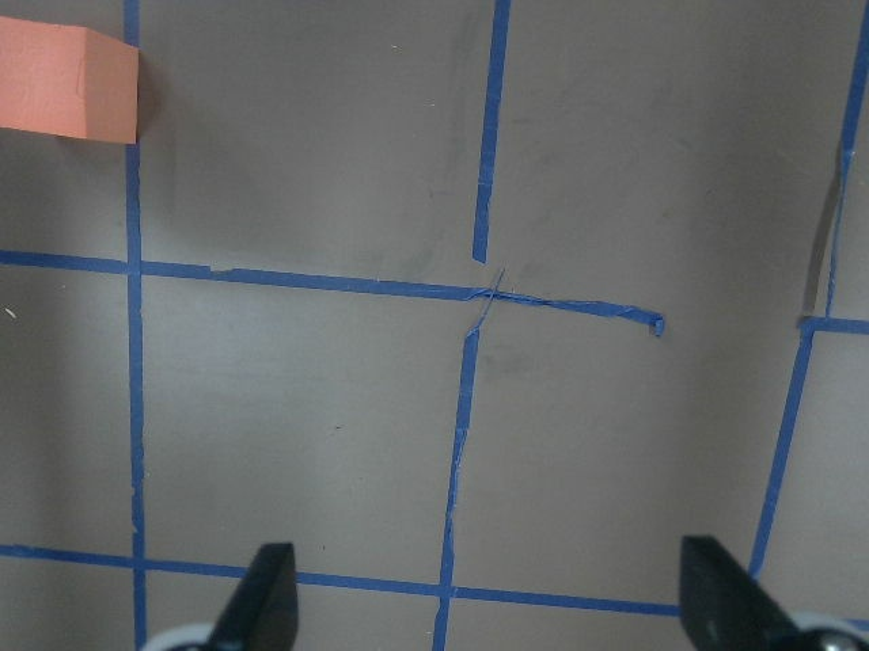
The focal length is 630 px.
> How far are you from the orange block at [68, 77]? Measure from the fingertips. Use cm. No need to be exact.
37
